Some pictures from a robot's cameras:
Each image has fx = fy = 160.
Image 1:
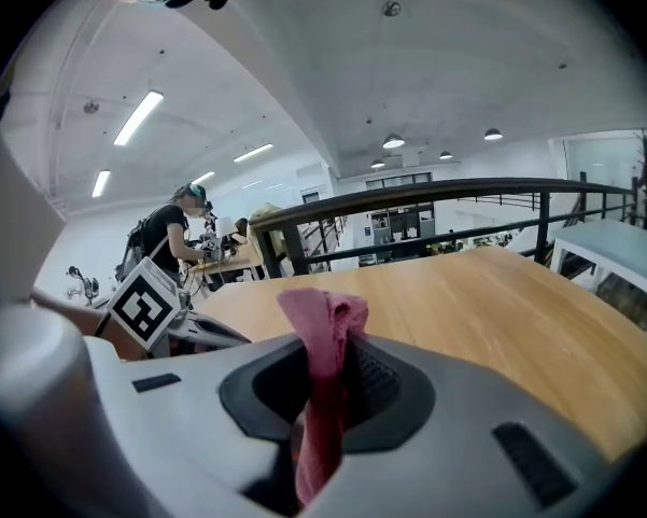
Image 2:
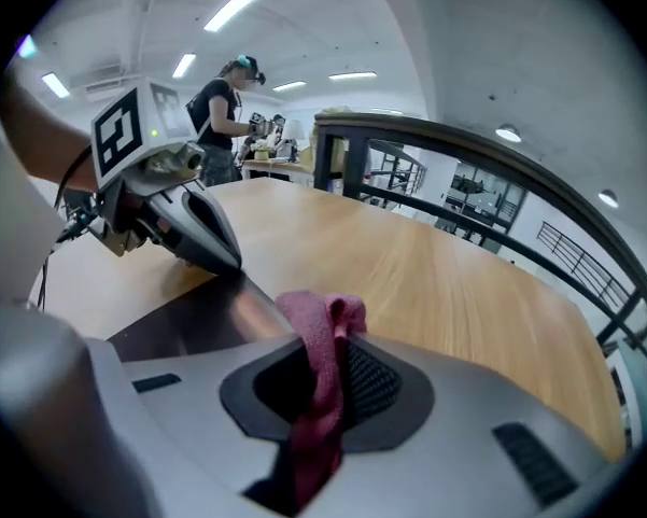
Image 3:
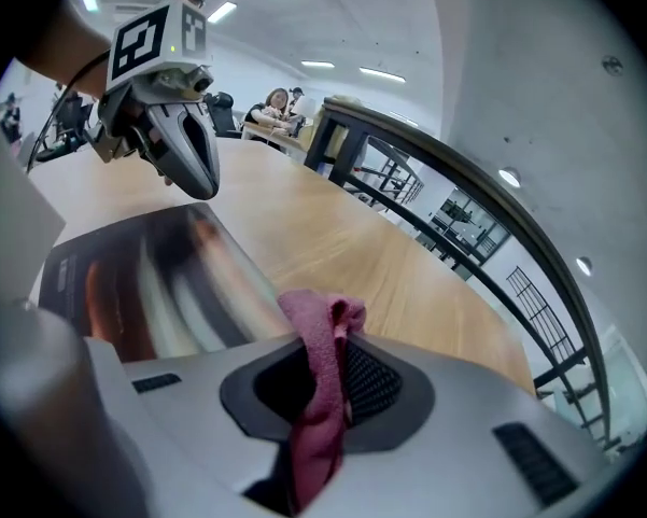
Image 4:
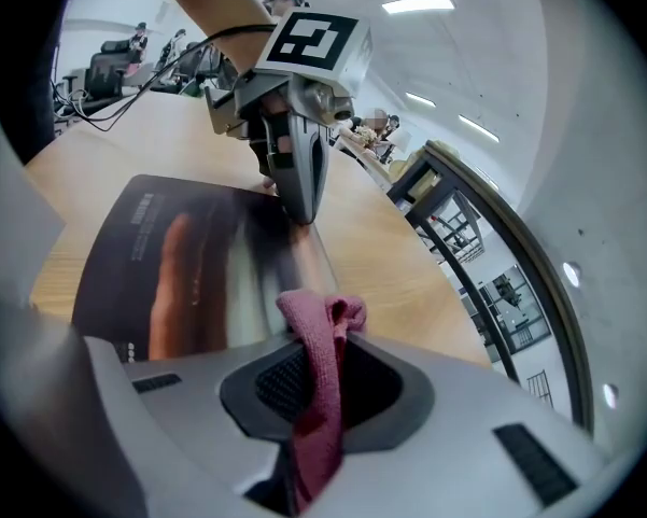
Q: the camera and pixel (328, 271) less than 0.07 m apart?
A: no
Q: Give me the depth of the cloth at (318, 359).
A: 0.08 m
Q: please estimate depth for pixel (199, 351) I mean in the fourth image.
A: 0.07 m
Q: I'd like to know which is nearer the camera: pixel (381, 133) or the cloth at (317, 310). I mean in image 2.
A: the cloth at (317, 310)
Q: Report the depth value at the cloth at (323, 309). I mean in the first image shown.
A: 0.10 m
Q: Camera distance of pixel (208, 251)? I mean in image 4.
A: 0.11 m
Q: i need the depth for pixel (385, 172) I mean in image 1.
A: 5.45 m
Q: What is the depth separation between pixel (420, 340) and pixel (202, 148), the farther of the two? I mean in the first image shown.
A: 3.13 m
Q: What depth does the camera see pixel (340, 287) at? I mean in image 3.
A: 0.17 m
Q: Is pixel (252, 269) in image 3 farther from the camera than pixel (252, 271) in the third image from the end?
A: no
